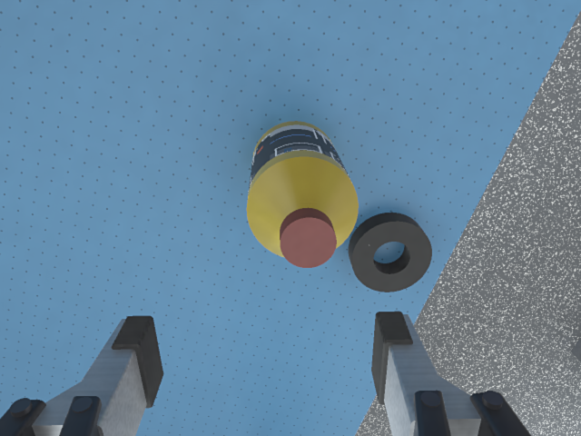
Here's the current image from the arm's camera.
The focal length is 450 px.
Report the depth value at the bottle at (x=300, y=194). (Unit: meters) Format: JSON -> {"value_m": 0.249}
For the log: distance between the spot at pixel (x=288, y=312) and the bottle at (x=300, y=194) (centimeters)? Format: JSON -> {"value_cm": 20.5}
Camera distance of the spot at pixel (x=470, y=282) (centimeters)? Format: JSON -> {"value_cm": 128.3}
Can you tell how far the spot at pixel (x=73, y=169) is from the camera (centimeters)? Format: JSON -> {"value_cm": 36.1}
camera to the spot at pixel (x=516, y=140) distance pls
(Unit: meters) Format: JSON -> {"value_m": 1.115}
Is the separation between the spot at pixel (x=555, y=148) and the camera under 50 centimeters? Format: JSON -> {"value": false}
